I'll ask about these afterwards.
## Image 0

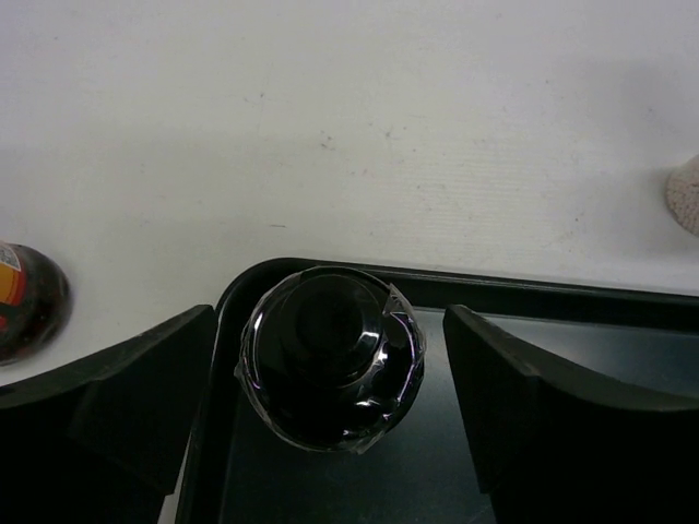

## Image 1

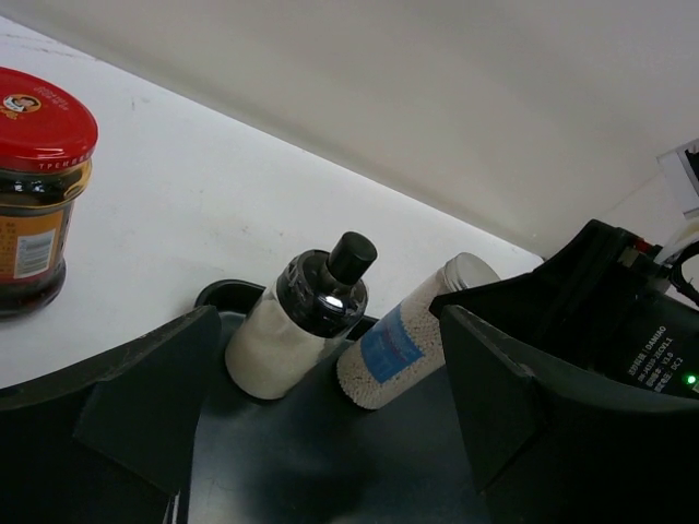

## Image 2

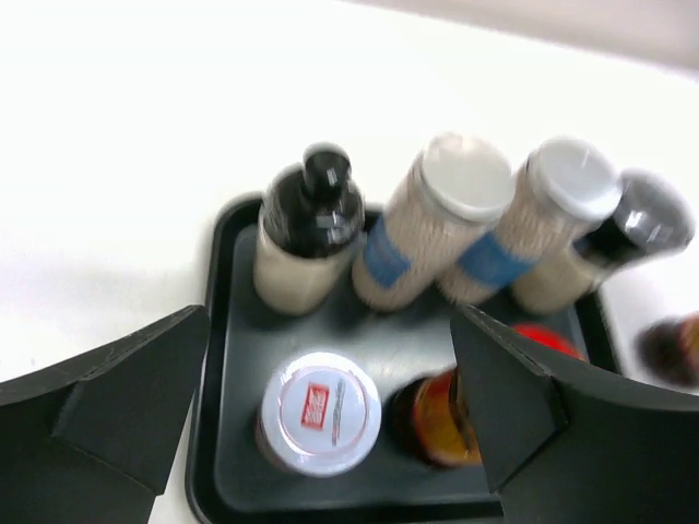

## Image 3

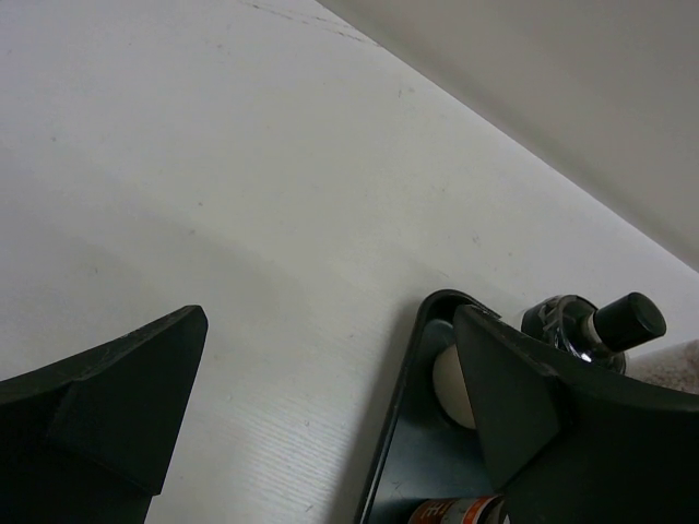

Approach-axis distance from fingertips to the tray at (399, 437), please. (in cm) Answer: 1.0 centimetres.
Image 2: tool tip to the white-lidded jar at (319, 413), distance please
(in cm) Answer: 8.5 centimetres.
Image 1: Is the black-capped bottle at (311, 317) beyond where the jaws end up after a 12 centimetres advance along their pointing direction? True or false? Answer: False.
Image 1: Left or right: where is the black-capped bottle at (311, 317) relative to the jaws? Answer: Left.
